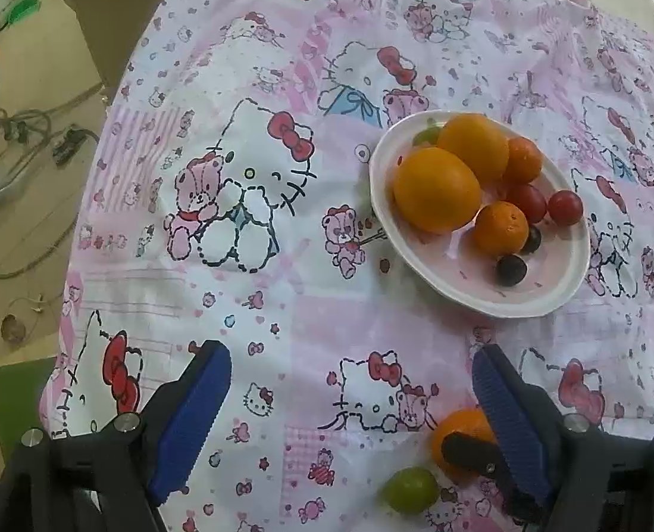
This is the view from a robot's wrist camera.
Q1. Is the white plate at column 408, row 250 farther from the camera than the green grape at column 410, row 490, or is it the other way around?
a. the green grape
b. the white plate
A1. b. the white plate

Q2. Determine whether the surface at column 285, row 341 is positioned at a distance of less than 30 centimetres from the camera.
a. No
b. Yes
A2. b. Yes

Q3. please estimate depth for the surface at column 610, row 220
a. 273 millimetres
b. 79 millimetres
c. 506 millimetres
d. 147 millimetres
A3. a. 273 millimetres

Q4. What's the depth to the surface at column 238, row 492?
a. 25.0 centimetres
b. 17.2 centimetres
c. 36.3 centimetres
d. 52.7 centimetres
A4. b. 17.2 centimetres

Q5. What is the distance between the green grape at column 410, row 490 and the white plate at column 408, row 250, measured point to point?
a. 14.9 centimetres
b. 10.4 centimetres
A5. a. 14.9 centimetres

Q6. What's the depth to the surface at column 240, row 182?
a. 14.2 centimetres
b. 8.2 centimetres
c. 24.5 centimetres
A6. c. 24.5 centimetres

